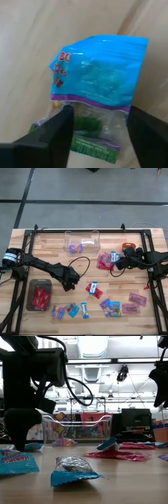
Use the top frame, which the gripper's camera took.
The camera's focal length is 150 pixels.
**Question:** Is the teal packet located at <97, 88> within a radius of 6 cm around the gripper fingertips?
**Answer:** Yes

